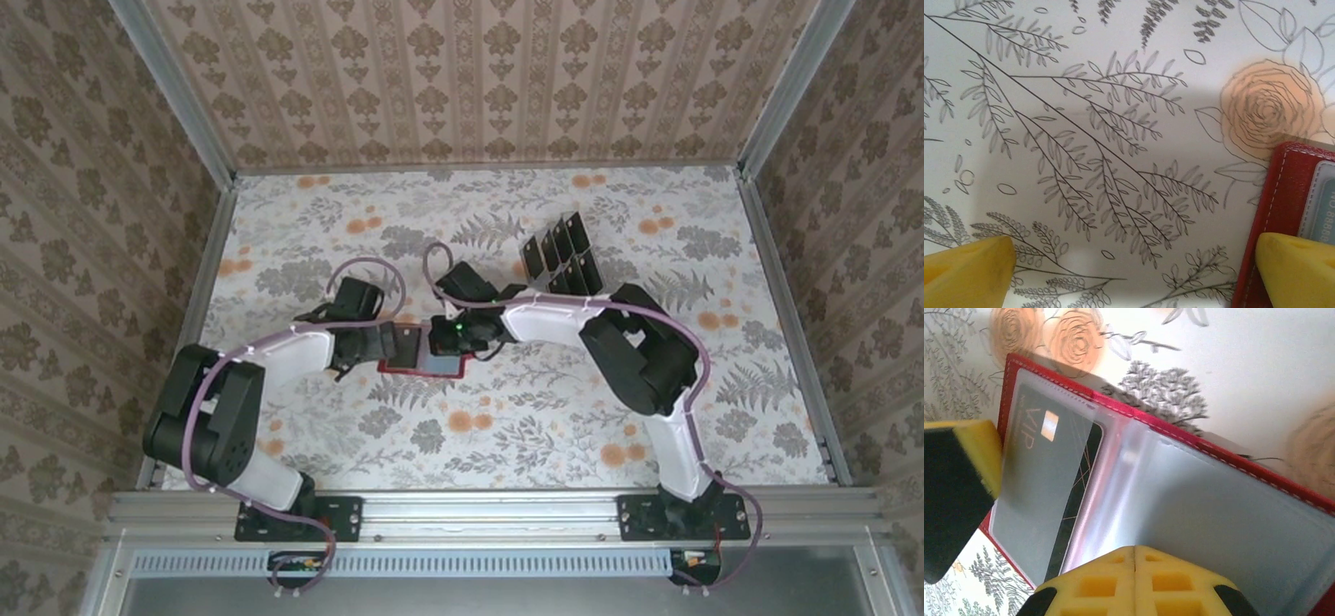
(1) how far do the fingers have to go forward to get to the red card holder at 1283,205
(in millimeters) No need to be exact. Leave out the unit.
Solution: 8
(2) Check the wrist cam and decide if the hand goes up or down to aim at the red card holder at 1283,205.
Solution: up
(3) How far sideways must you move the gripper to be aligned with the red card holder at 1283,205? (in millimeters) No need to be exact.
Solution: 56 right
